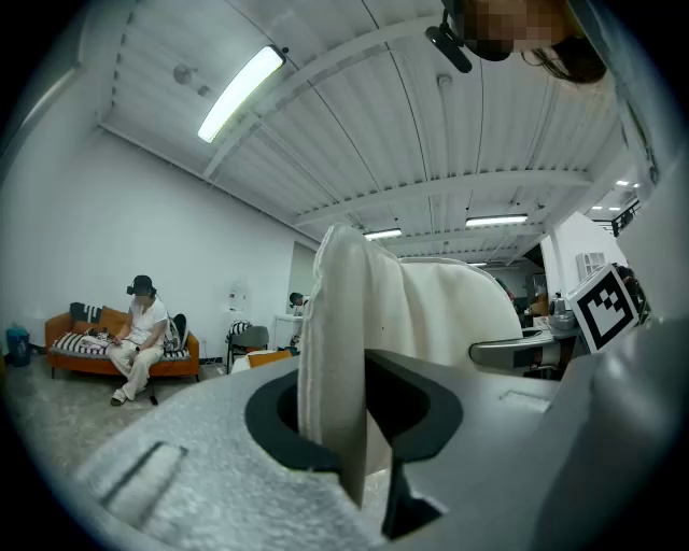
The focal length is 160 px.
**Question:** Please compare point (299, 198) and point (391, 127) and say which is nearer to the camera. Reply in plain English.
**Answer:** Between point (299, 198) and point (391, 127), the one more in the foreground is point (391, 127).

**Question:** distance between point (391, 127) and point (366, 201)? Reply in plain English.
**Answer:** distance from point (391, 127) to point (366, 201) is roughly 115 centimeters

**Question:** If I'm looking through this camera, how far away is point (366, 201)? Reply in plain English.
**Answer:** The estimated depth of point (366, 201) from the camera is 236 centimeters.

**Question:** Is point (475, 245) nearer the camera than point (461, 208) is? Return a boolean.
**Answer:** False

